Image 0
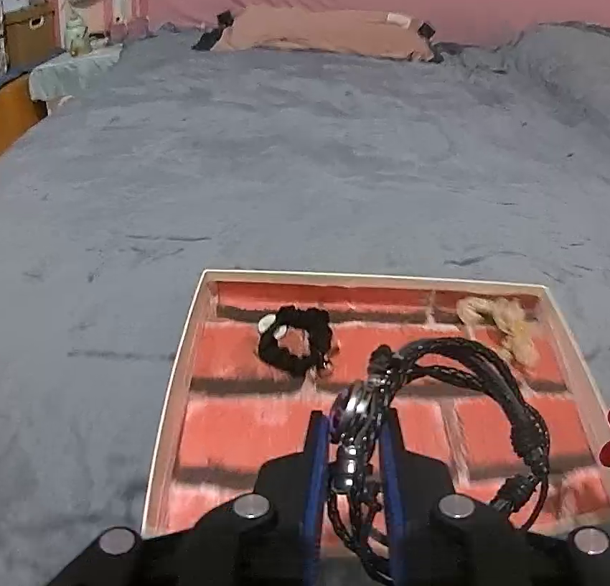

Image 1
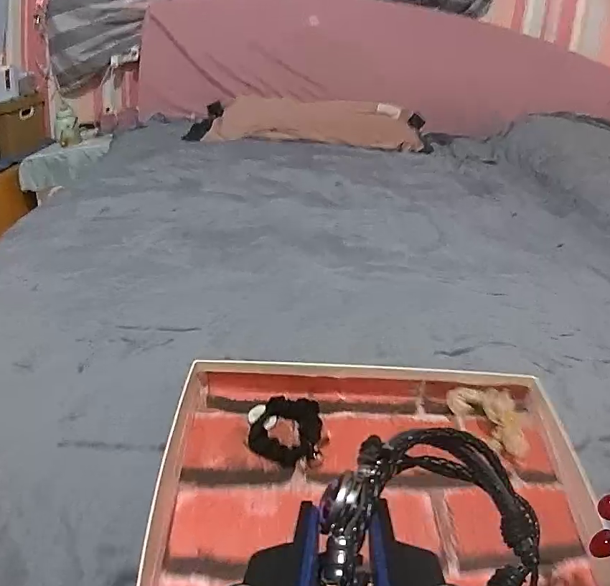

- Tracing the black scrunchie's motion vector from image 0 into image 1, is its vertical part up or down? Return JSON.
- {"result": "down"}
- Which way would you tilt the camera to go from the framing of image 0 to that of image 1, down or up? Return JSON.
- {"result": "up"}
